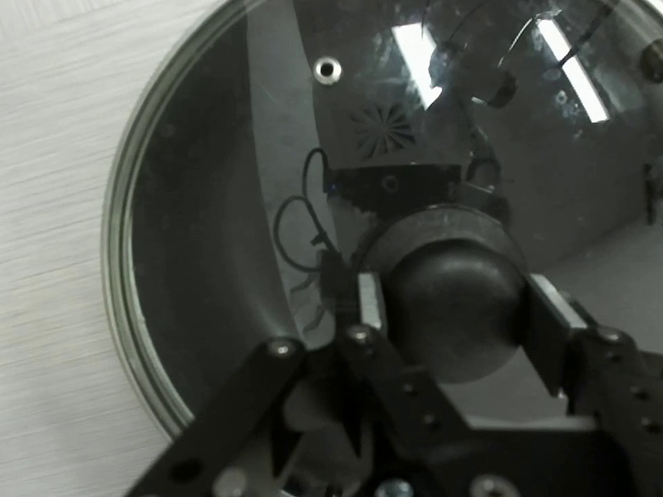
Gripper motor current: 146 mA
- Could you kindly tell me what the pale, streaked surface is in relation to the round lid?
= The pale, streaked surface is beneath the round lid.
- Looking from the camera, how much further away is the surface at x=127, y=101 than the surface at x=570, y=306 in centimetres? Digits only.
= 17.6
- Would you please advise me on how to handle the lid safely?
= Please hold it firmly by its knob and set it down gently, as it looks like glass and could break.
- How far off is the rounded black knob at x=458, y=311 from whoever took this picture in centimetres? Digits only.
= 15.5
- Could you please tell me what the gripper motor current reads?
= The gripper motor current reads 146 mA.
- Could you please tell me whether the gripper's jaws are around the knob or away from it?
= Around the knob
